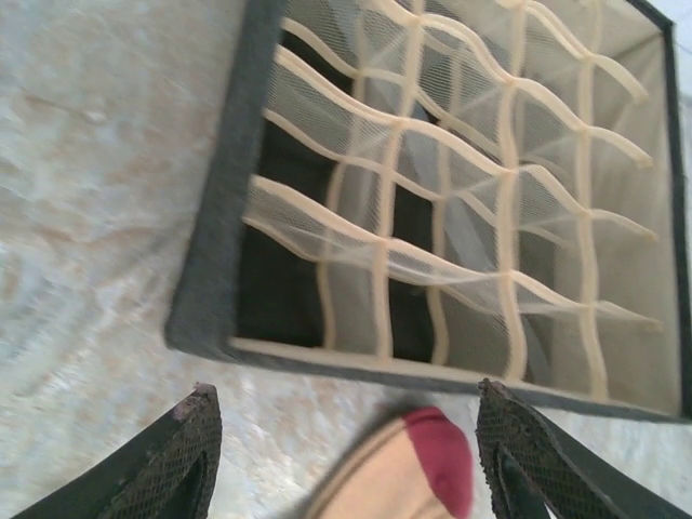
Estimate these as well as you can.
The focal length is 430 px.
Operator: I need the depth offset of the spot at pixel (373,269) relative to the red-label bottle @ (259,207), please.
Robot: There isn't a red-label bottle in this view.
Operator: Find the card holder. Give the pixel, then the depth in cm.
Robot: I'd need a view that shows the card holder, and this one doesn't.
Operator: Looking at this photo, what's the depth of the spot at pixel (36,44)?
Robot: 21.3 centimetres.
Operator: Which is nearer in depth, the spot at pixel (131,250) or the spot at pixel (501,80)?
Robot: The spot at pixel (131,250).
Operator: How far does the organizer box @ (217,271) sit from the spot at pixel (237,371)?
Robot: 10.8 centimetres.
